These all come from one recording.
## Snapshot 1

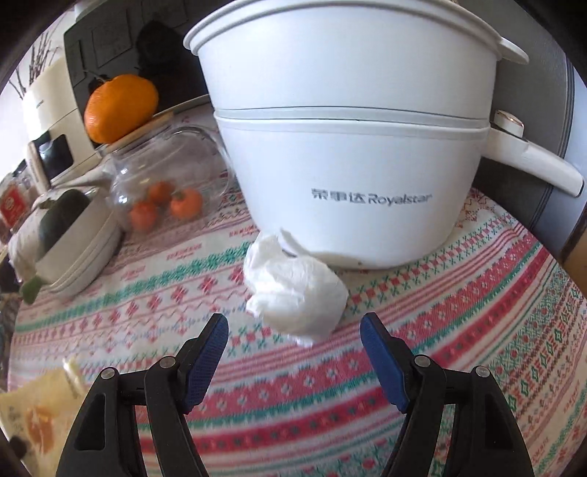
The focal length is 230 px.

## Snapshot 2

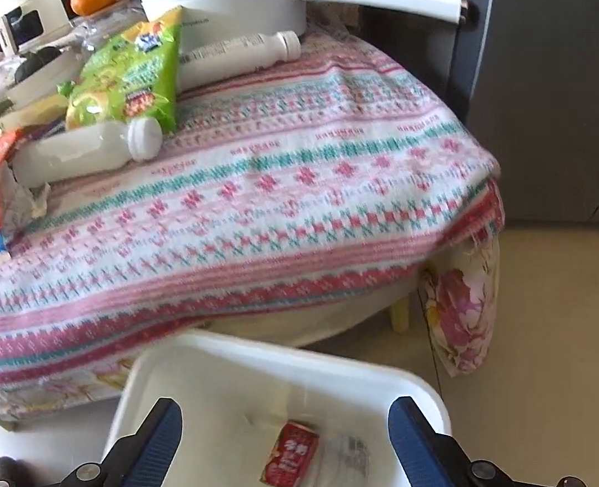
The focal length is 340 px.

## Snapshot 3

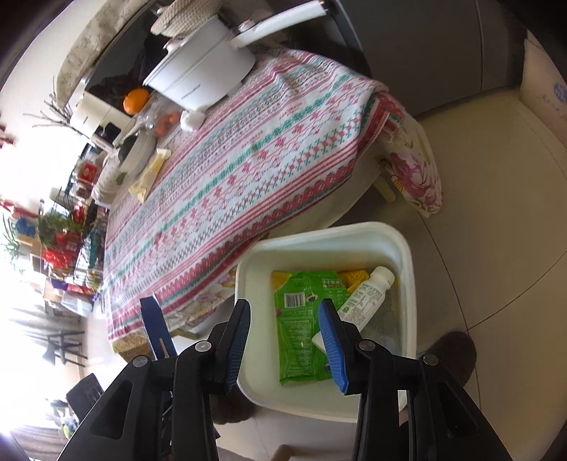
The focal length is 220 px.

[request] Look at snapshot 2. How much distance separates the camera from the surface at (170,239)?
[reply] 219mm
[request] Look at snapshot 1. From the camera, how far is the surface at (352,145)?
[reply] 88mm
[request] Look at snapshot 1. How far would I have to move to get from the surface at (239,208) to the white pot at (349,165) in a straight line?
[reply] 165mm
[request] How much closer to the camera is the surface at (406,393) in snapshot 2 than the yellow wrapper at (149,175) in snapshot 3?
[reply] 230mm
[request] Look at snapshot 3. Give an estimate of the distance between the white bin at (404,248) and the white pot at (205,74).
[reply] 459mm
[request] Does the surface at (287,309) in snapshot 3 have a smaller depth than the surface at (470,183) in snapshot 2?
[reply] No
